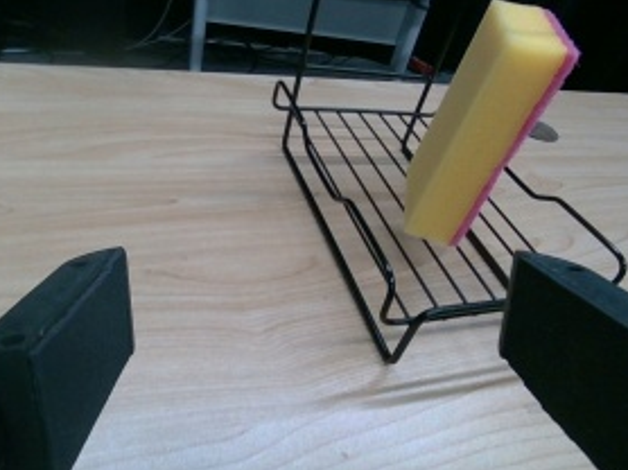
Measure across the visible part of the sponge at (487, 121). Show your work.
True size ~ 12.0 cm
Edges: (429, 238), (543, 10)
Size in the image = sqrt((543 - 429)**2 + (238 - 10)**2) = 255 px
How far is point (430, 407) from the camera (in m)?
0.24
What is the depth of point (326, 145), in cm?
38.9
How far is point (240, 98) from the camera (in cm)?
41.6
